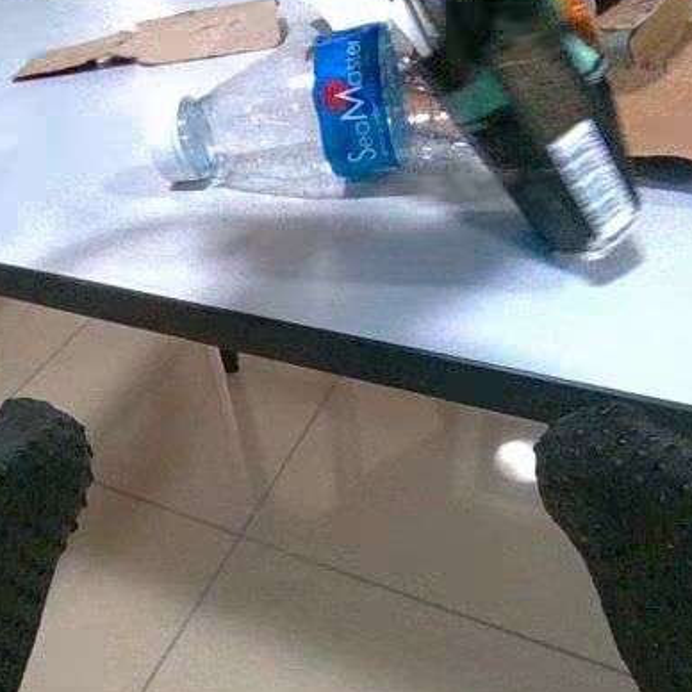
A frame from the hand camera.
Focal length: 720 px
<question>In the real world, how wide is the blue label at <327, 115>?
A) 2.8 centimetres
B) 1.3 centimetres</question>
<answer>A</answer>
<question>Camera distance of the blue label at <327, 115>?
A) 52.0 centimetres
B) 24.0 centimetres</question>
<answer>B</answer>
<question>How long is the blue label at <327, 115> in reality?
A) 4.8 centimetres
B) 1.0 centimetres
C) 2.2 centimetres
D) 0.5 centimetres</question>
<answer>A</answer>
